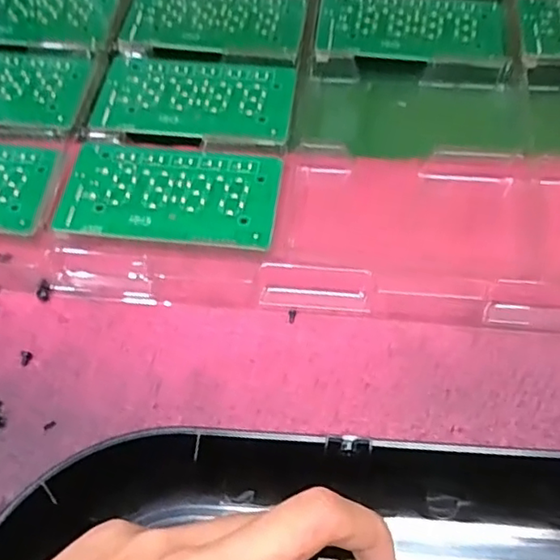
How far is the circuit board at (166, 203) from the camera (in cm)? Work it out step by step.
Opposite edges: (64, 187), (277, 204)
True span: about 10.6 cm
Span in pixels = sqrt((277 - 64)^2 + (204 - 187)^2) = 214 px
Focal length: about 610 px
Depth = focal length * true span / span in pixels = 610 * 10.6 / 214 = 30.2 cm
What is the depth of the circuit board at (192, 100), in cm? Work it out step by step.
Opposite edges: (99, 94), (292, 108)
True span: about 10.7 cm
Span in pixels = sqrt((292 - 99)^2 + (108 - 94)^2) = 194 px
Depth = focal length * true span / span in pixels = 610 * 10.7 / 194 = 33.6 cm
